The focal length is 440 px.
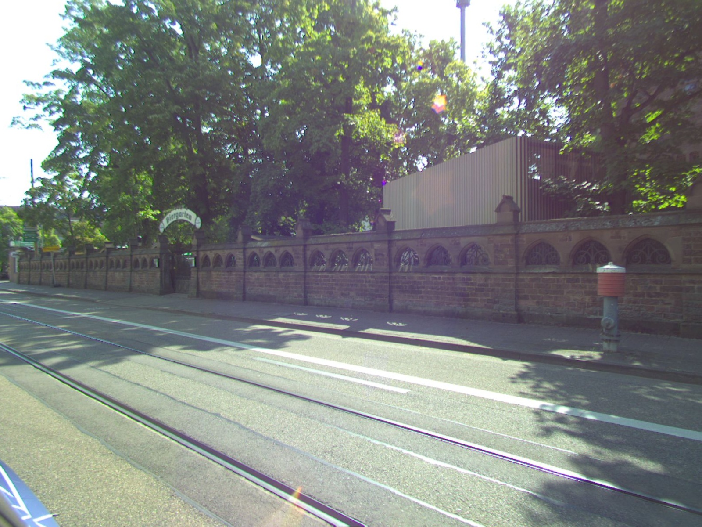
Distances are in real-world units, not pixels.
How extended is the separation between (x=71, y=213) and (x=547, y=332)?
35.4 metres

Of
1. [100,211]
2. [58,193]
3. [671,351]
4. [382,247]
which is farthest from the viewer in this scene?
[58,193]

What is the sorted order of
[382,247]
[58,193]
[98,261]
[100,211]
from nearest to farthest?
[382,247]
[98,261]
[100,211]
[58,193]

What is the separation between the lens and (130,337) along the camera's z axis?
942cm

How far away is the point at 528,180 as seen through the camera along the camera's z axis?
37.4 ft

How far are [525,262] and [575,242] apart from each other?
109 cm

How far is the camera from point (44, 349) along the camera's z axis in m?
7.98

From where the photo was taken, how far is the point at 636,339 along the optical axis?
295 inches

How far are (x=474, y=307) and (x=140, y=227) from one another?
30.4 m

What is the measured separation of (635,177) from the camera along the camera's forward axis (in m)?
9.85

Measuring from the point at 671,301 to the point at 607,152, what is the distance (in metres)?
4.85

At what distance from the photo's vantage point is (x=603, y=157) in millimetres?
12556

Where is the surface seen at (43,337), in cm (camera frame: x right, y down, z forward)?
(-664, 154, 951)

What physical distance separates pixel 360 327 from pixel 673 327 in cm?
599

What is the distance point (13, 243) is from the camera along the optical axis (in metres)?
55.9

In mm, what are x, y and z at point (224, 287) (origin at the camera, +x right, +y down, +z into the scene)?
(-5094, 938, 17749)

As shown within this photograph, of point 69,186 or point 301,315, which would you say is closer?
point 301,315

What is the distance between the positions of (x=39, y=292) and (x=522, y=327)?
33667 millimetres

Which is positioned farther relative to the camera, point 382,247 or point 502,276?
point 382,247

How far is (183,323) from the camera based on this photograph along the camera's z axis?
11948 millimetres

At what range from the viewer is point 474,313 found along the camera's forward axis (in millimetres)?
10413

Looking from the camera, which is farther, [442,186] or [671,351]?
[442,186]

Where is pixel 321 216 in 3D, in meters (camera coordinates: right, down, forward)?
(-2.17, -3.38, 32.35)
